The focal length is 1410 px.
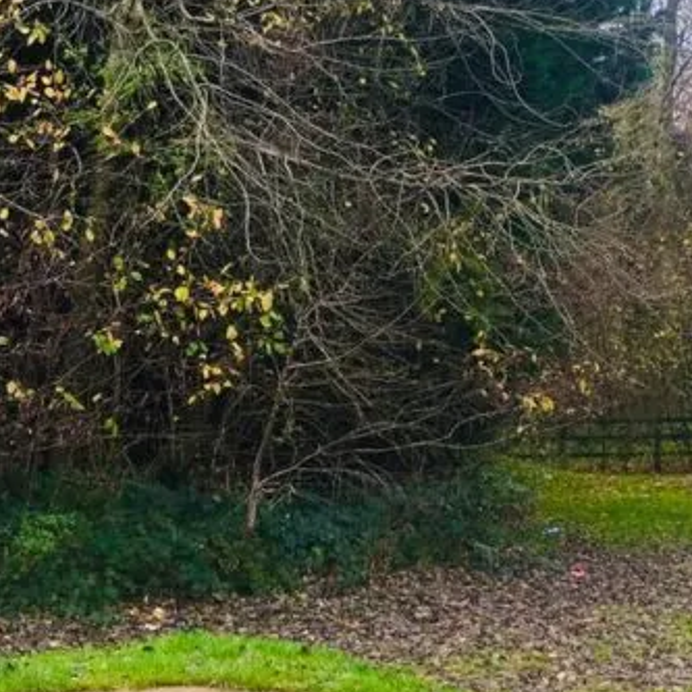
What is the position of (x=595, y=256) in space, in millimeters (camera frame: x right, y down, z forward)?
(2729, -976, 15311)

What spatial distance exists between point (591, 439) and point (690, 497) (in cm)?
612

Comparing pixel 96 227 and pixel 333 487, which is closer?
pixel 96 227

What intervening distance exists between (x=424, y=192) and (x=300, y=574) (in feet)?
14.0

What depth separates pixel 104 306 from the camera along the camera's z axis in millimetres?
13423

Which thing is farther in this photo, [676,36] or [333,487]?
[676,36]

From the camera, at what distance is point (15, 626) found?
41.8 ft

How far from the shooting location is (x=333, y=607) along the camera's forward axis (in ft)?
47.2

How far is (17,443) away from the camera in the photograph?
13.7 m

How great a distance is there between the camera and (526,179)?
14987 mm

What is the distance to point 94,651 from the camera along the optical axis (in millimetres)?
10620

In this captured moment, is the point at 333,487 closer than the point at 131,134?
No

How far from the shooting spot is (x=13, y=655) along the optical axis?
11.4 meters

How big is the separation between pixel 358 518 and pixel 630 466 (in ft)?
54.3

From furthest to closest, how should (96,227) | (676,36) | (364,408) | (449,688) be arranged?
(676,36) > (364,408) > (96,227) > (449,688)

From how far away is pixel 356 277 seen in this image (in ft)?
48.5

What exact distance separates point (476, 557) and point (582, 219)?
4324 millimetres

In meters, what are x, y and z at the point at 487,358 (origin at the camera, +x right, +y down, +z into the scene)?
(1.59, 0.14, 15.77)

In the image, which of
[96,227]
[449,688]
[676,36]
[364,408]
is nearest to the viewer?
[449,688]

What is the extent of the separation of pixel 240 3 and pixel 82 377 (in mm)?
3999

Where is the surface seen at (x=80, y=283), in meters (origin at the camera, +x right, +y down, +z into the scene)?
(-2.46, -0.58, 13.26)

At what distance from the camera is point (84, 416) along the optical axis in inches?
542

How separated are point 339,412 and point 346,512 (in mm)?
1173
